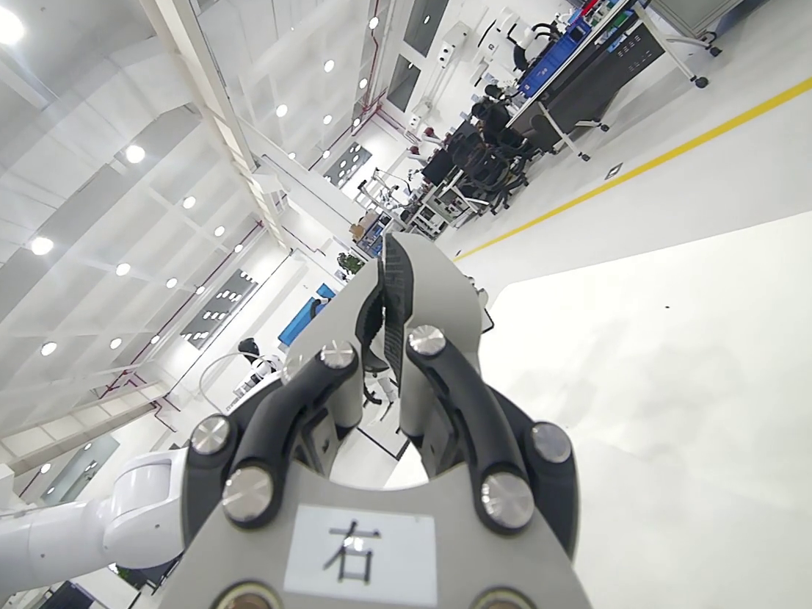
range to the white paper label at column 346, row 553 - 6cm
